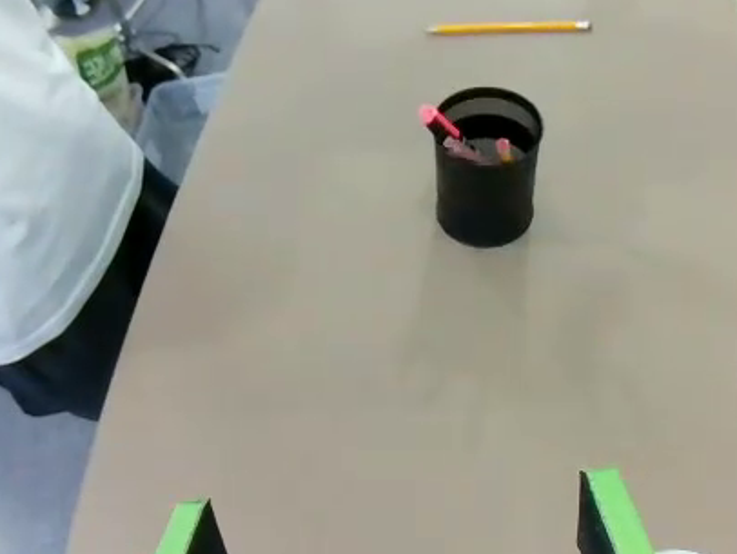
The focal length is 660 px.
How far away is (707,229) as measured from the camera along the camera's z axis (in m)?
0.51

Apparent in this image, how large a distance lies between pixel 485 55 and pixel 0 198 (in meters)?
0.51

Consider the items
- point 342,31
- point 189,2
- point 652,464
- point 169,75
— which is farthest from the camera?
point 189,2

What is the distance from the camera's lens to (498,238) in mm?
523

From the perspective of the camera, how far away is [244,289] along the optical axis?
1.761ft

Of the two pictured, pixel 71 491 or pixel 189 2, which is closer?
pixel 71 491

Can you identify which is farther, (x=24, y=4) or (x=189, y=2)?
(x=189, y=2)

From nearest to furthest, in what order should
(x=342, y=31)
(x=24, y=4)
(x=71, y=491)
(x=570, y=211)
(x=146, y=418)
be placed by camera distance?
(x=146, y=418) → (x=570, y=211) → (x=24, y=4) → (x=342, y=31) → (x=71, y=491)

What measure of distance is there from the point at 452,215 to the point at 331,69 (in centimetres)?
25.9

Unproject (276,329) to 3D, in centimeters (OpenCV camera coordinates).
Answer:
(-7.2, 4.1, 51.3)

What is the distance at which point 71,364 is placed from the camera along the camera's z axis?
0.76 metres

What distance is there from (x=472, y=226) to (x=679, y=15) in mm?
426

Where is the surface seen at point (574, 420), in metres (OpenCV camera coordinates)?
(0.145, 0.100, 0.441)

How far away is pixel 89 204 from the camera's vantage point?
68.2 centimetres

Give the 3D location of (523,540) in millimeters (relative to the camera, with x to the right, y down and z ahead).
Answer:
(102, 172, 400)

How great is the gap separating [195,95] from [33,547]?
1383 mm

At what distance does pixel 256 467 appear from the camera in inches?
17.81

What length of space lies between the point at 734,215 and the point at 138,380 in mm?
525

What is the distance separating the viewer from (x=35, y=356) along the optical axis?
0.72m

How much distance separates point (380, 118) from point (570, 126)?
0.598 ft

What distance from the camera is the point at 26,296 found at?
2.107 feet

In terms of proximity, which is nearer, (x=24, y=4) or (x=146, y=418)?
(x=146, y=418)

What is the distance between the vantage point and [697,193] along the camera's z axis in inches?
21.05
